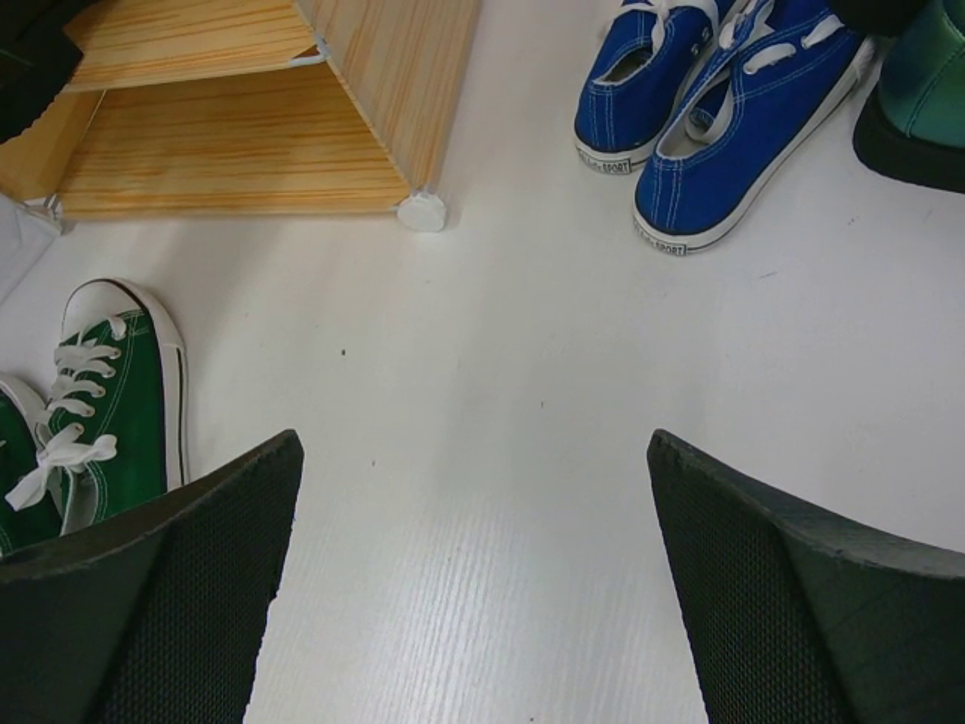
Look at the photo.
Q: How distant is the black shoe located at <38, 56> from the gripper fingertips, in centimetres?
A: 41.5 cm
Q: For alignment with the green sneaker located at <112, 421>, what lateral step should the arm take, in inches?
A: 9.9 in to the left
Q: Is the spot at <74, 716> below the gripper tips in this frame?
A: yes
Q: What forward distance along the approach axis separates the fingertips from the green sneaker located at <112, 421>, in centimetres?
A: 15.4 cm
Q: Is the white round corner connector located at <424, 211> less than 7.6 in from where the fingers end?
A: no
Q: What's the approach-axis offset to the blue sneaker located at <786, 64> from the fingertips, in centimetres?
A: 29.8 cm
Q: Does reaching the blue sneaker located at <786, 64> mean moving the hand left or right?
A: right
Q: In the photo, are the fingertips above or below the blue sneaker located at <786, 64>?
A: below
